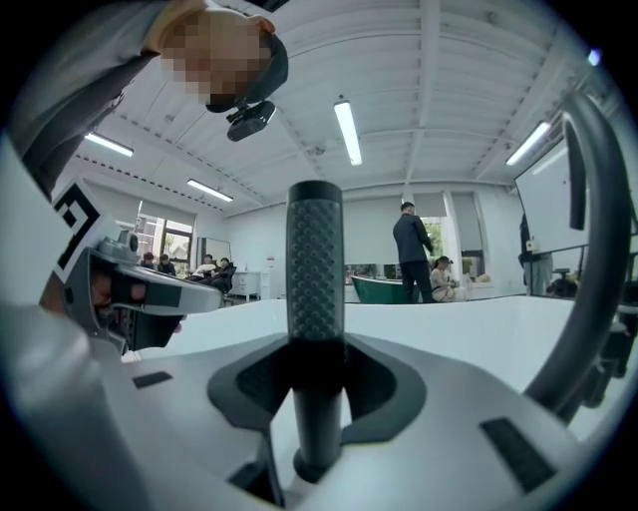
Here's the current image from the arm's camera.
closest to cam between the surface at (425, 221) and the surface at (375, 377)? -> the surface at (375, 377)
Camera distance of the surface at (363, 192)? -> 3.29 m
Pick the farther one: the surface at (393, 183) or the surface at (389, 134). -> the surface at (393, 183)
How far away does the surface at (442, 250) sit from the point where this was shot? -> 2.74 m
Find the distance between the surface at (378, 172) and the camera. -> 2.84 m
